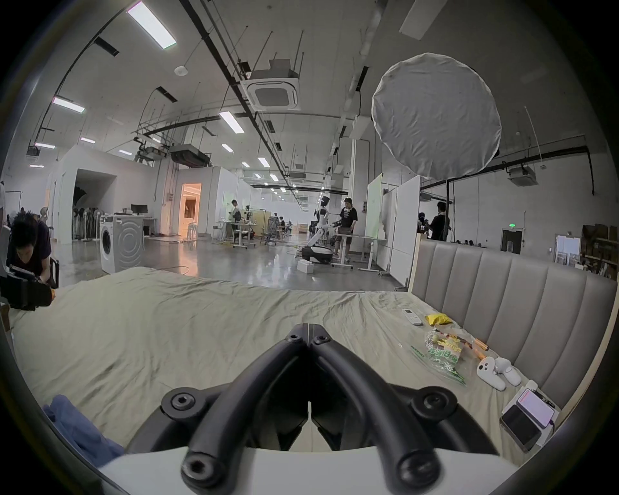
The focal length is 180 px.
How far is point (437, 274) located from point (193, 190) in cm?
839.6

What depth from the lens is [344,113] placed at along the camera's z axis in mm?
4283

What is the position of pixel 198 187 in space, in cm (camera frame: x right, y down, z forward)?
(-471.5, -256.3, 654.2)

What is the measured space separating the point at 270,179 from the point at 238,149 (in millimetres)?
2006

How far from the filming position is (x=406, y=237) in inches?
107.97

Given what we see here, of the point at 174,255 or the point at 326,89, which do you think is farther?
the point at 326,89

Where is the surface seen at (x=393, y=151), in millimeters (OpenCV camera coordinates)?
(576, -664, 1070)

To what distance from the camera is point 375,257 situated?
447.2 cm

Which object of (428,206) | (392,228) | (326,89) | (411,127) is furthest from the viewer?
(428,206)

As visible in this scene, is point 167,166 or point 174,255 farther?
point 167,166

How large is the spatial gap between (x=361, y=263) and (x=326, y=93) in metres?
5.10

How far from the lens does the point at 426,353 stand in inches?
17.40

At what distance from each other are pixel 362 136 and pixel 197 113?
5.69 m

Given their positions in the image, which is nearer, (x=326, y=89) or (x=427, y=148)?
(x=427, y=148)

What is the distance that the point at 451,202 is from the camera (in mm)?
6230

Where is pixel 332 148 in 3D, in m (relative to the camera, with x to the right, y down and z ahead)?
(0.924, -3.996, 6.616)

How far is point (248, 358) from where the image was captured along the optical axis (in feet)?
1.38

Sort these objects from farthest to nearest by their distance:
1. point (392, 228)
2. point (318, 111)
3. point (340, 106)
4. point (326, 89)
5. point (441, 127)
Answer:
point (318, 111), point (340, 106), point (326, 89), point (392, 228), point (441, 127)

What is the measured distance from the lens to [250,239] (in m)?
6.81

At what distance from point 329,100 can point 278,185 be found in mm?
4012

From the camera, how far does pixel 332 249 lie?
4.64 meters

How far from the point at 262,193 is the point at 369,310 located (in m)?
7.55

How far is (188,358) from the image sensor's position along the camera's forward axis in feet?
1.17
